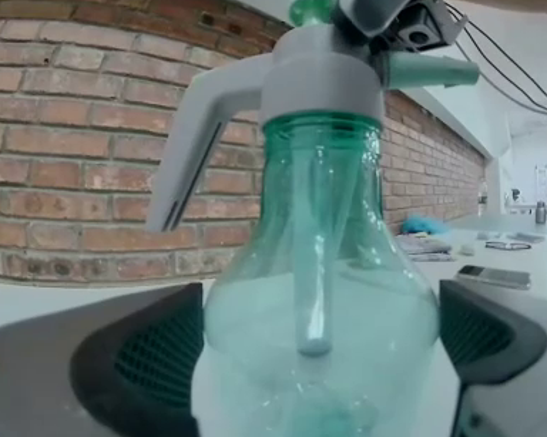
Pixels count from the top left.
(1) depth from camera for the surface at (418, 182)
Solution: Looking through the camera, the surface at (418, 182) is about 91.9 cm away.
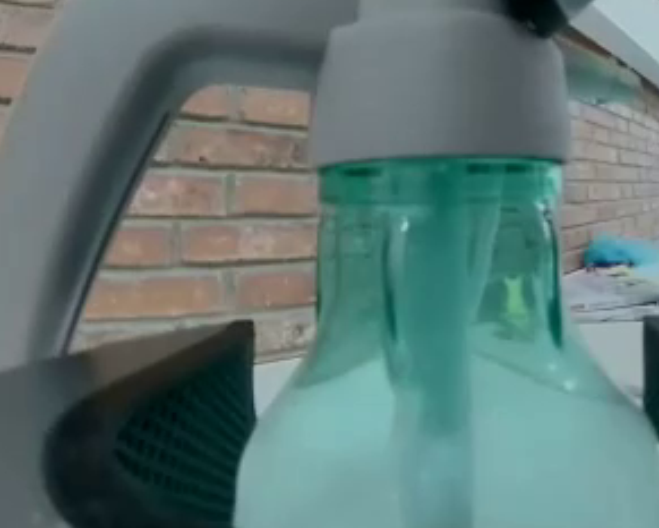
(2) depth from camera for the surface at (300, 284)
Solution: Looking through the camera, the surface at (300, 284) is about 48.4 cm away.
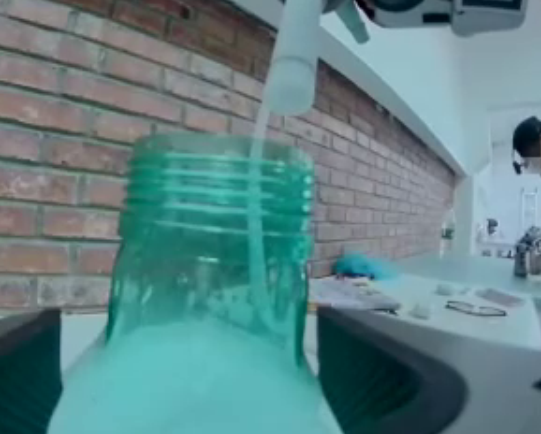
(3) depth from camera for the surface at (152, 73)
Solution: Looking through the camera, the surface at (152, 73) is about 45.5 cm away.
